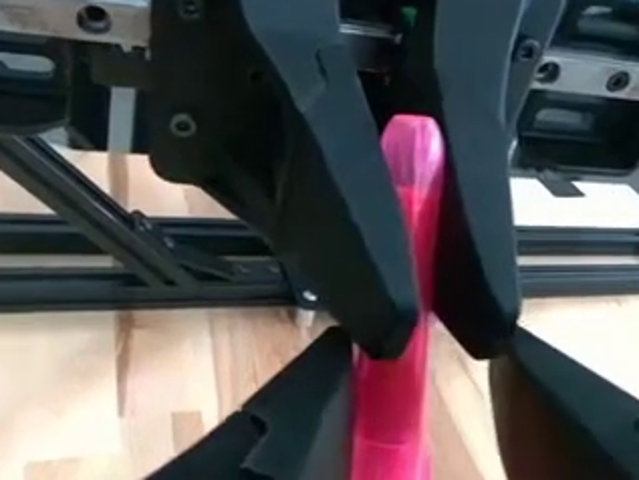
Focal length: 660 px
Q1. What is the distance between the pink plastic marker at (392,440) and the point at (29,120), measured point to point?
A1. My estimate is 10.6 cm.

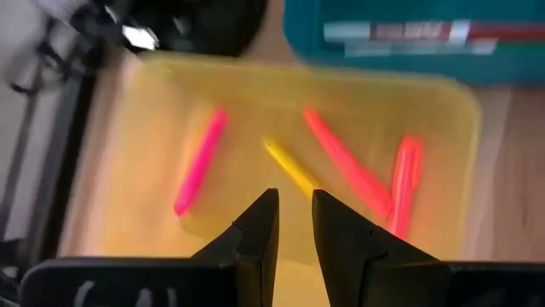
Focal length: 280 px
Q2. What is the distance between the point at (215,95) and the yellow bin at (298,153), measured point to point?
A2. My estimate is 7.7 cm.

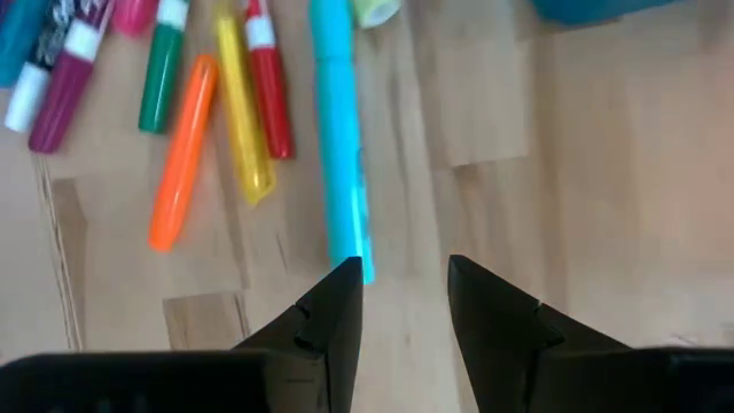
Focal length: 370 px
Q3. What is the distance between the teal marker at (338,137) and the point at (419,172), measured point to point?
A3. My estimate is 4.0 cm.

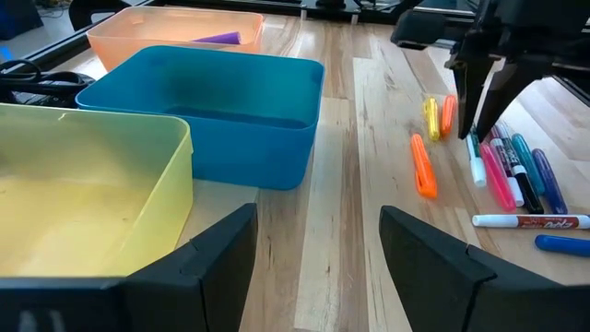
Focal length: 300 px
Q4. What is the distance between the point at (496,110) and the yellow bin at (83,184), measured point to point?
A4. My estimate is 37.5 cm.

